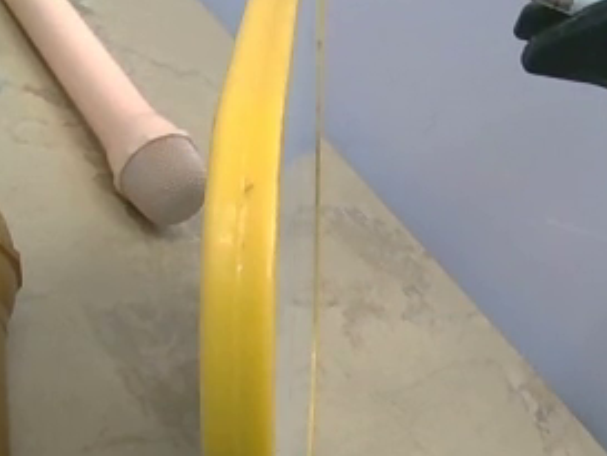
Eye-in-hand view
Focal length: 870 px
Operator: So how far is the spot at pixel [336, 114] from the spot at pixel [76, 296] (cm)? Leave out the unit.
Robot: 44.1
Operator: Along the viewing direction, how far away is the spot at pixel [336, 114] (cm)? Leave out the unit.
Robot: 80.5
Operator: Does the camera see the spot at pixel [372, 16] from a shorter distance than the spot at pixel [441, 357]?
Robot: no
